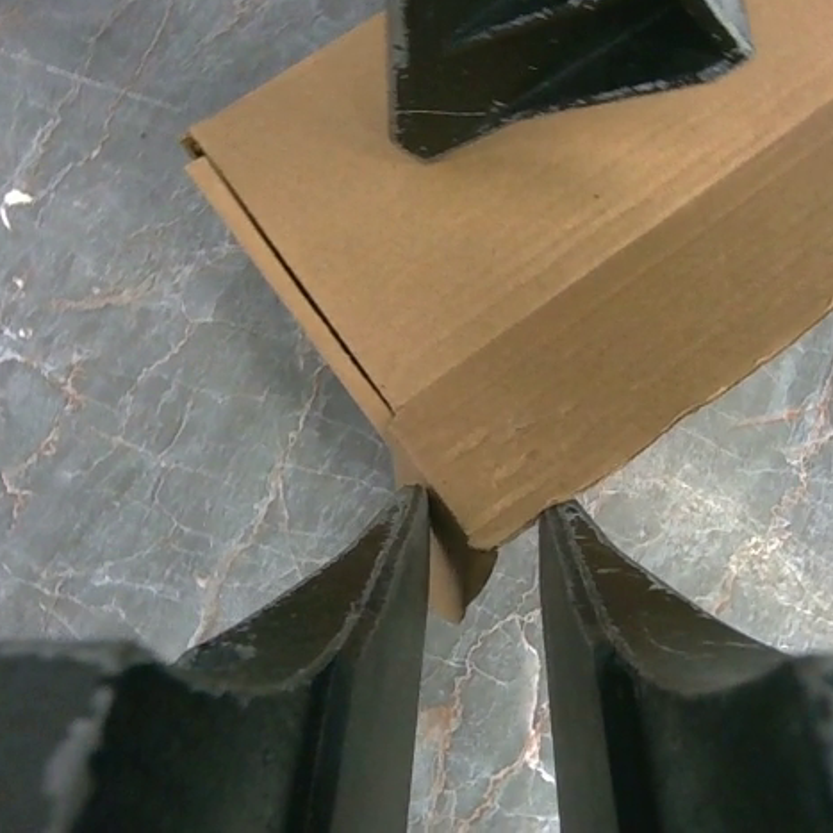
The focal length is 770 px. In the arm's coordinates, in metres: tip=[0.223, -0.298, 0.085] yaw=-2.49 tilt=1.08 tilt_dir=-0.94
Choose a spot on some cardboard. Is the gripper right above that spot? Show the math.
Cardboard: at (539, 288)
Where the gripper would land: (481, 503)
Offset right in the image: about 0.014 m
Offset up in the image: about 0.047 m
Image right, in the arm's axes = (cos(yaw), sin(yaw)) = (cos(-2.49), sin(-2.49)) = (-0.795, -0.606)
Image up, in the arm's axes = (-sin(yaw), cos(yaw)) = (0.606, -0.795)
Move = offset right * image right + offset up * image up = 0.014 * (-0.795, -0.606) + 0.047 * (0.606, -0.795) = (0.017, -0.046) m
Target = tip + move = (0.223, -0.298) + (0.017, -0.046) = (0.240, -0.344) m
Length of the move = sqrt(0.017^2 + (-0.046)^2) = 0.049 m
Lined up (within 0.02 m)? 0.049 >= 0.02, so no
